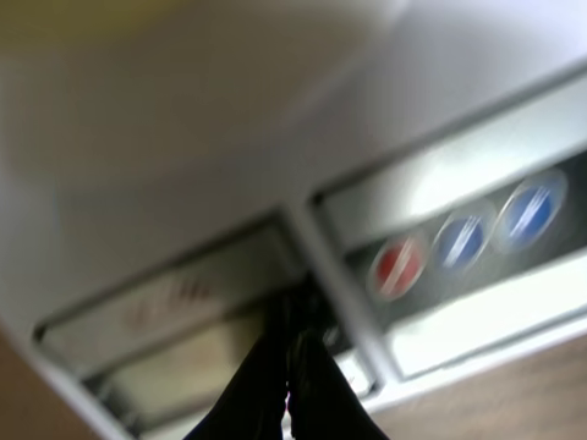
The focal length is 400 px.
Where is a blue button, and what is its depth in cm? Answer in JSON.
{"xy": [462, 234], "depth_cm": 8.3}
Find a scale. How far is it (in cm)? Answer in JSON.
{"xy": [449, 208], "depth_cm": 8.1}
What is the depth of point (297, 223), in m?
0.083
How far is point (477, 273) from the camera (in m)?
0.087
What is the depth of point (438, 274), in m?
0.087
